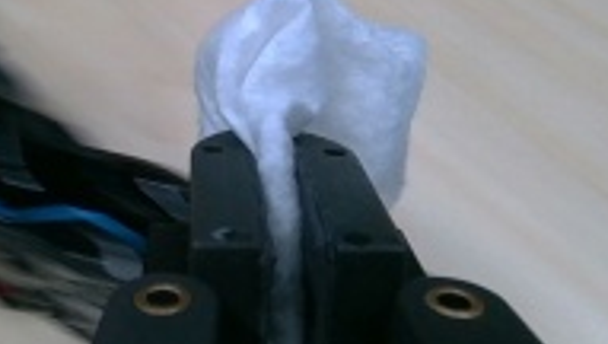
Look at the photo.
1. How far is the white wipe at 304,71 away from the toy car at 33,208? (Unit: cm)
5.5 cm
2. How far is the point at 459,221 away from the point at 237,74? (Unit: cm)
10.8 cm
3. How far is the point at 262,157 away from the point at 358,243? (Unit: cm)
2.5 cm
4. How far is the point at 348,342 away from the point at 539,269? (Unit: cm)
13.1 cm
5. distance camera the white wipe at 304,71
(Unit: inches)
4.3 in
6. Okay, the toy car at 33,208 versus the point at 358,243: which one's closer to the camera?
the point at 358,243
